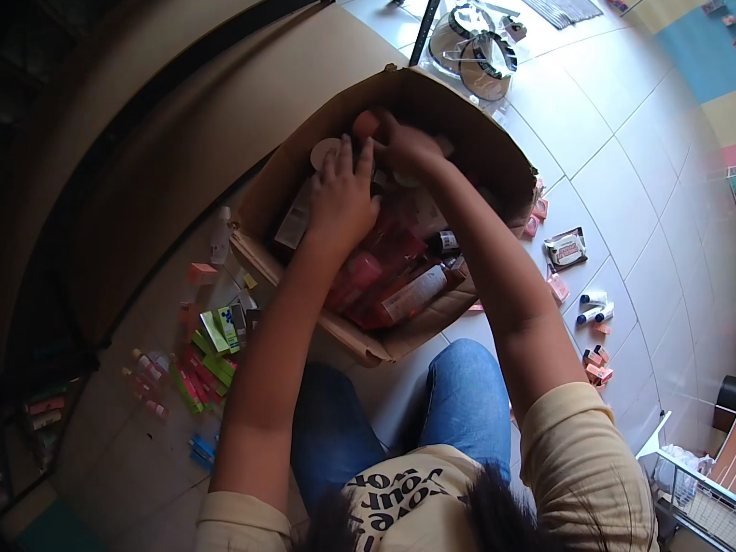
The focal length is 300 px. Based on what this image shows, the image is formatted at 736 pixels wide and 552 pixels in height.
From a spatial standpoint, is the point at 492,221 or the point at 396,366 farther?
the point at 396,366

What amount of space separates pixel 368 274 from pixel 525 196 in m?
0.261

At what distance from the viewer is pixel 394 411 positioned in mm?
687

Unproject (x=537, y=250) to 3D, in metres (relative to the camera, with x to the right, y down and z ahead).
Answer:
(0.448, -0.073, 0.696)

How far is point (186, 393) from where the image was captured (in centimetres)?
62.0

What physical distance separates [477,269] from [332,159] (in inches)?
9.33

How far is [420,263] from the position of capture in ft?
1.608

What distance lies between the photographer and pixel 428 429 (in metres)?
0.510

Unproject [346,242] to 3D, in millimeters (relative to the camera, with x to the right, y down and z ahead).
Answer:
(-24, -37, 335)

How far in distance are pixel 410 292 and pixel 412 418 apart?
0.412m

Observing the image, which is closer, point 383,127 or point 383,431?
point 383,127

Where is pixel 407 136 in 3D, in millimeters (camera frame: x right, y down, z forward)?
(53, -200, 387)

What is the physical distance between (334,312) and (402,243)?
0.511 ft

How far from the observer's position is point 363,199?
1.159ft

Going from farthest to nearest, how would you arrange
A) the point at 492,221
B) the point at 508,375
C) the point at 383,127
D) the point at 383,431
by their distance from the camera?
1. the point at 383,431
2. the point at 383,127
3. the point at 492,221
4. the point at 508,375

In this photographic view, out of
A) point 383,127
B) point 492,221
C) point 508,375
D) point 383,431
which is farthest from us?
point 383,431

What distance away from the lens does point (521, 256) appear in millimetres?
288

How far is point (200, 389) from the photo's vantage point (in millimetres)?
639

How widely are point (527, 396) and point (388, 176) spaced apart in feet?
1.172

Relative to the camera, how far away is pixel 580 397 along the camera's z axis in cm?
17.9

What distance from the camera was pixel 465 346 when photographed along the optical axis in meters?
0.599

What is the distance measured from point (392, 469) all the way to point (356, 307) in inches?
10.68
